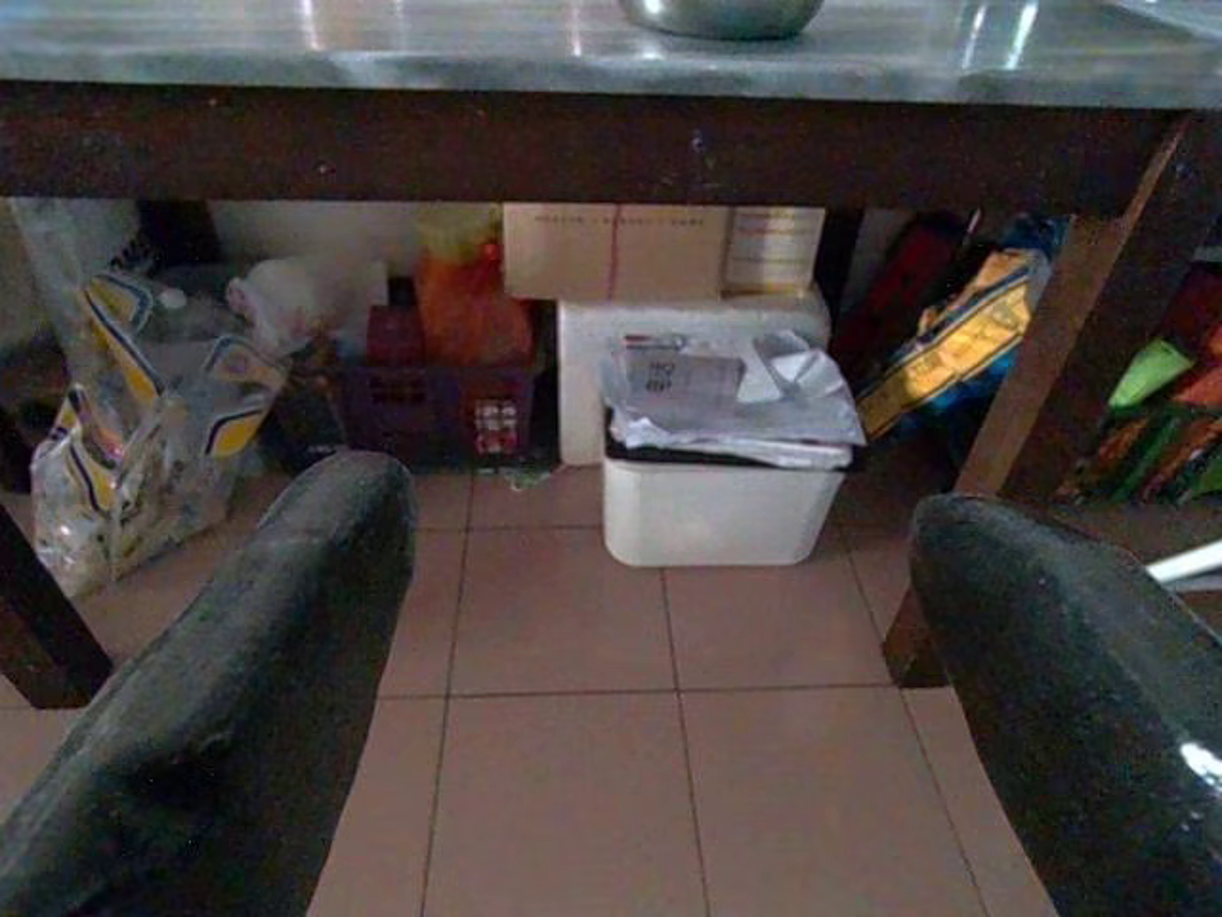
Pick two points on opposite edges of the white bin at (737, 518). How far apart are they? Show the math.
True size ≈ 28.4 cm
Edges: (603, 511), (822, 523)
Size in pixels = √((822 − 603)² + (523 − 511)²) = 219 px
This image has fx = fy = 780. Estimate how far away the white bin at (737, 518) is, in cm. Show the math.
Distance = focal length × true size ÷ size in pixels = 780 × 28.4 ÷ 219 = 101.2 cm
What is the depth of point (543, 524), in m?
1.125
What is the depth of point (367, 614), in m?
0.084
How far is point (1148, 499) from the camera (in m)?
1.133
